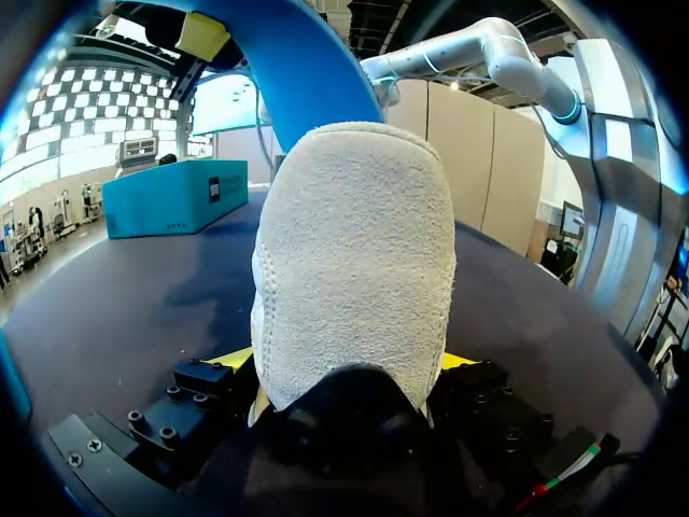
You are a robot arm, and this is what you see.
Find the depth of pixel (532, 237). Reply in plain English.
212.5 cm from the camera.
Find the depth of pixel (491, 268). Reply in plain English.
29.0 cm from the camera.
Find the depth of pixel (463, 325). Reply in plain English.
17.0 cm from the camera.
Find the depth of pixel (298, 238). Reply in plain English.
6.6 cm from the camera.
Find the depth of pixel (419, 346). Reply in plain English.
6.8 cm from the camera.
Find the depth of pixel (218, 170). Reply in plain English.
43.1 cm from the camera.
